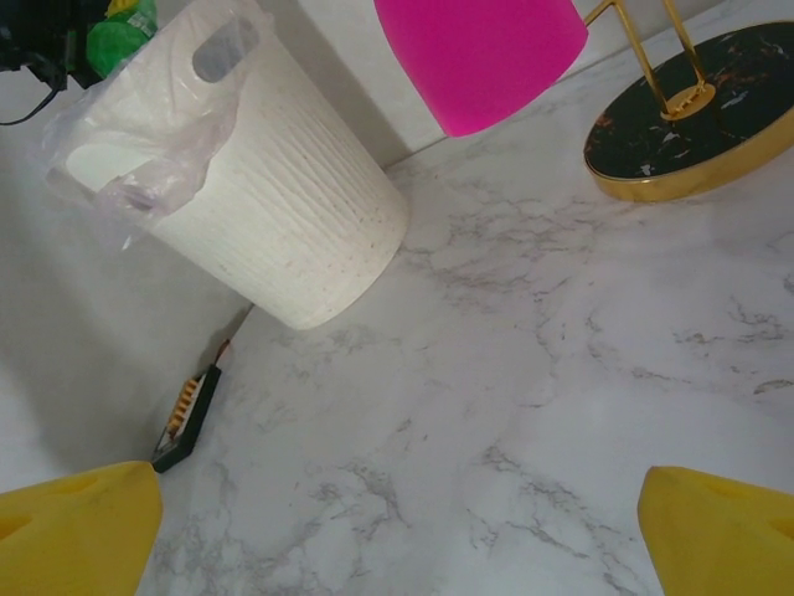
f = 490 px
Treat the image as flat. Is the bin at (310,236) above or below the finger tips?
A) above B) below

A

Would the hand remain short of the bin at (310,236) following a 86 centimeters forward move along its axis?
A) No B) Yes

A

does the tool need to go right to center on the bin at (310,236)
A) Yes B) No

B

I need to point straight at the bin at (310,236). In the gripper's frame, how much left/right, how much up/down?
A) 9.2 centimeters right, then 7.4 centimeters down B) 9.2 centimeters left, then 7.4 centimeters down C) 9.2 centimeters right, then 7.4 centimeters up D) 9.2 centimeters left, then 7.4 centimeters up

B

